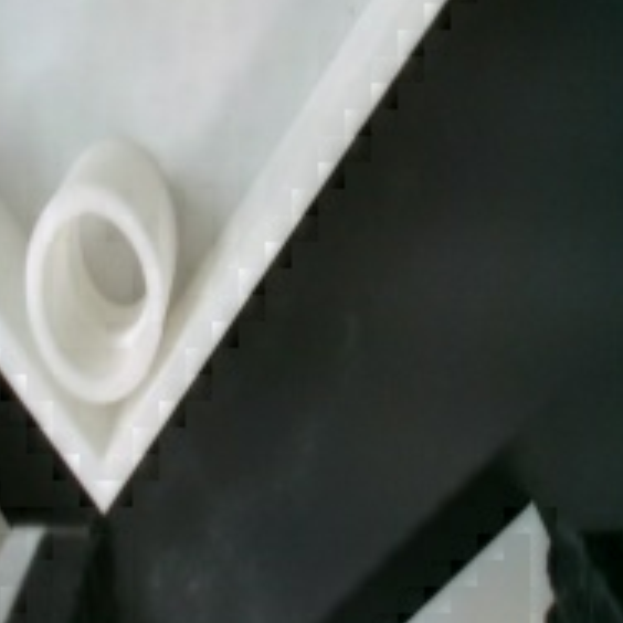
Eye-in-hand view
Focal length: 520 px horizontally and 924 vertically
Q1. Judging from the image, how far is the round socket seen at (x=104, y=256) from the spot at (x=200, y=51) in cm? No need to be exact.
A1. roughly 4 cm

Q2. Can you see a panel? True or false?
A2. True.

